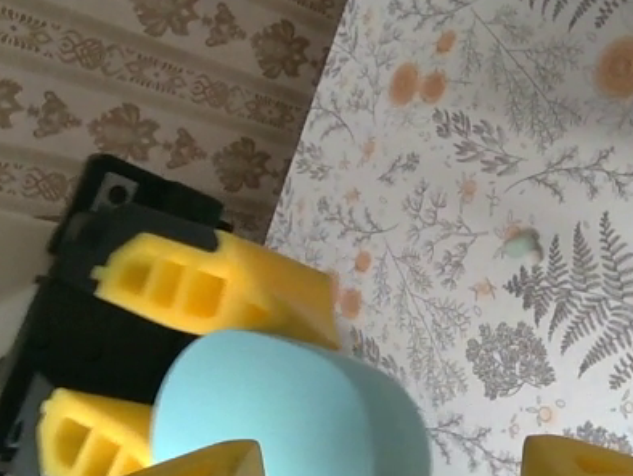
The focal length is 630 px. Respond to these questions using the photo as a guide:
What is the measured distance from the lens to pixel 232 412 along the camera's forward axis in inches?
4.86

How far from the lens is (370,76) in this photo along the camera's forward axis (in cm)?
60.1

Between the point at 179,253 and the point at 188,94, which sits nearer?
the point at 179,253

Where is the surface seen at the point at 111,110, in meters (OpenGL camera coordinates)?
(-0.210, 0.132, -0.670)

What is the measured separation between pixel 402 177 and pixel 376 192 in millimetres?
35

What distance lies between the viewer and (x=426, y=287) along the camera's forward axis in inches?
19.36

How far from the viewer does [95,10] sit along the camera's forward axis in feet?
2.062

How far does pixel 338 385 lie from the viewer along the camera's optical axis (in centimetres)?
11.2

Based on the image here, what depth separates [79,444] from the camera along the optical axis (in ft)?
0.531

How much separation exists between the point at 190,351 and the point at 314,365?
0.100 feet

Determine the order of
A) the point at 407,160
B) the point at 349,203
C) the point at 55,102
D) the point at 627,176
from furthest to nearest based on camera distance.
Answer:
the point at 55,102 → the point at 349,203 → the point at 407,160 → the point at 627,176

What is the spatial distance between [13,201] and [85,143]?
0.295 ft

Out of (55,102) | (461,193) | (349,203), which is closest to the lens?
(461,193)

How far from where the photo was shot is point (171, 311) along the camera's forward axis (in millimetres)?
155

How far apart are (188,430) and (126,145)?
604 mm

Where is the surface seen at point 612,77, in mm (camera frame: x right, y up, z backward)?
(188, 102, -379)

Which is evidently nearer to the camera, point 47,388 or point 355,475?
point 355,475

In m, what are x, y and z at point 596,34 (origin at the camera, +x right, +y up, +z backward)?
(0.185, 0.134, -0.393)

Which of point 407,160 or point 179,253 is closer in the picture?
point 179,253

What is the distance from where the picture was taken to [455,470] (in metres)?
0.438

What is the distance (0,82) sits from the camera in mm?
616

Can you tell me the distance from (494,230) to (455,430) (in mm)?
146

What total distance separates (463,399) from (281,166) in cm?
42.3
